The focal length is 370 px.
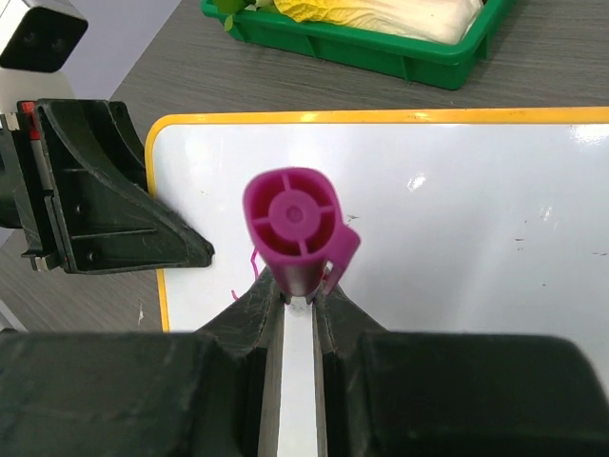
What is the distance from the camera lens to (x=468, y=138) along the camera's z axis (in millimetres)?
146

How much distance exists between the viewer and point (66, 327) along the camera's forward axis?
43.8cm

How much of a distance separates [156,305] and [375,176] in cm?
32.0

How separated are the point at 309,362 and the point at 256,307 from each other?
0.123 metres

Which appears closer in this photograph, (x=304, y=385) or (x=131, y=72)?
(x=304, y=385)

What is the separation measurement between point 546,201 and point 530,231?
0.013m

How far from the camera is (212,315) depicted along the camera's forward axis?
23.7cm

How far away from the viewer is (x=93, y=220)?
220mm

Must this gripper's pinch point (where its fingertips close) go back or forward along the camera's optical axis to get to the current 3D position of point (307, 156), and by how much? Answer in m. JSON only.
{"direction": "forward", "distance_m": 0.032}

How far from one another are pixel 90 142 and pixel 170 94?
14.59 inches

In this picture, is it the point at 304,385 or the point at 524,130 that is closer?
the point at 524,130

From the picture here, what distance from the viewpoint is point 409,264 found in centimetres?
16.9

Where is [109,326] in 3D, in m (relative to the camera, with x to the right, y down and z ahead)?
(-0.220, 0.110, 0.414)

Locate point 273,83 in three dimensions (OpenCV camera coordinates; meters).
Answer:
(-0.040, -0.182, 0.466)

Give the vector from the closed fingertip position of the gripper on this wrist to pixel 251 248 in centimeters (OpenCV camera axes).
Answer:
(-2.8, -0.7, 6.1)

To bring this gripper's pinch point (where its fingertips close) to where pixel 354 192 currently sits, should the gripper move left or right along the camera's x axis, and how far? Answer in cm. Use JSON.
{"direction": "right", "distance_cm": 2.5}

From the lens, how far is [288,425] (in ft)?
0.742

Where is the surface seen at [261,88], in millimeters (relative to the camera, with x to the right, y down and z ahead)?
(-57, -178, 472)

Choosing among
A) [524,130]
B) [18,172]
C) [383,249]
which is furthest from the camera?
[18,172]

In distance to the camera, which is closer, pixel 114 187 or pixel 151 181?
pixel 114 187

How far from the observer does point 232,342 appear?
0.239 feet

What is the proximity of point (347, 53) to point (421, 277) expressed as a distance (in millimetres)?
315

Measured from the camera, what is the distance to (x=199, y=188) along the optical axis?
0.718 ft

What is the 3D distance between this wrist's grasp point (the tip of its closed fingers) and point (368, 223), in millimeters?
46

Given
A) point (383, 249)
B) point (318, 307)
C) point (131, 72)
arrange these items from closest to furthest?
point (318, 307), point (383, 249), point (131, 72)

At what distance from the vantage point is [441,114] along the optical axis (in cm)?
14.8

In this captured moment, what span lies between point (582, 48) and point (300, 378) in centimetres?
37.3
